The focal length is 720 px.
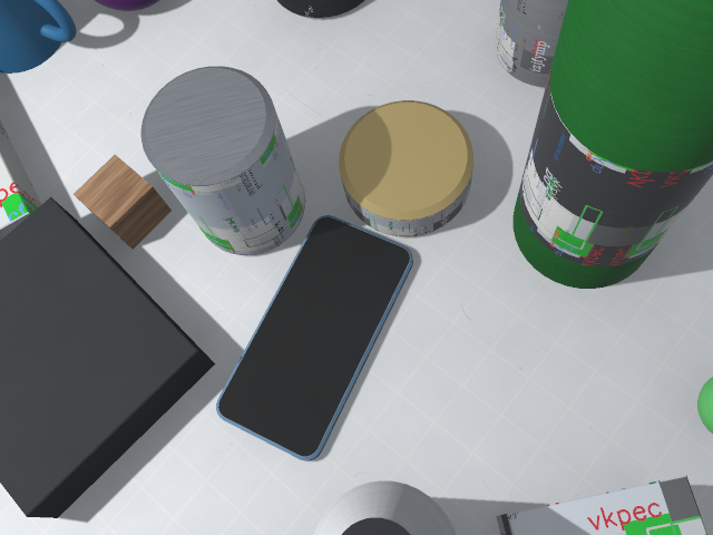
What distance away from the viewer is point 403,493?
0.292 m

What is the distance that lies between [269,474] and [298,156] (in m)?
0.212

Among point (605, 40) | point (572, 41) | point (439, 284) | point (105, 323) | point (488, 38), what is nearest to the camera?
point (605, 40)

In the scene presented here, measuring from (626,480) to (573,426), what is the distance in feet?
0.133

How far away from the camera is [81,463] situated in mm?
404

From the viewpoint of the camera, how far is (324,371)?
437 millimetres

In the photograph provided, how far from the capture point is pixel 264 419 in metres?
0.431

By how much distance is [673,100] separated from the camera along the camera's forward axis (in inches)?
10.10

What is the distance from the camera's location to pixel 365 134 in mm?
461

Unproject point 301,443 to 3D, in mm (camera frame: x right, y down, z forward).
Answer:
(-32, 103, 424)

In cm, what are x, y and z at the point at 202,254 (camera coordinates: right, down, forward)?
(-10.3, -0.9, 48.1)

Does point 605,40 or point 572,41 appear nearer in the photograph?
point 605,40

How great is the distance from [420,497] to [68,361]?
0.238 m

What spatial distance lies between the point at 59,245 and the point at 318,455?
0.676 feet

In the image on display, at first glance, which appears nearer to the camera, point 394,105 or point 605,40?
point 605,40

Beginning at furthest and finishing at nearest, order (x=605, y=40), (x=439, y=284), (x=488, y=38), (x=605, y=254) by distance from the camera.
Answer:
(x=488, y=38)
(x=439, y=284)
(x=605, y=254)
(x=605, y=40)

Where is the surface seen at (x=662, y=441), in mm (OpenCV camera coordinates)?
(175, 100, 413)

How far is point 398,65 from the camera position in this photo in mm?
518

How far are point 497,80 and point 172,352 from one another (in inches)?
11.27

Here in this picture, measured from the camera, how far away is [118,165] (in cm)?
46.8

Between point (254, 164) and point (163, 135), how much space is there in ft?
0.172

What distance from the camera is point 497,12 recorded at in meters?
0.525
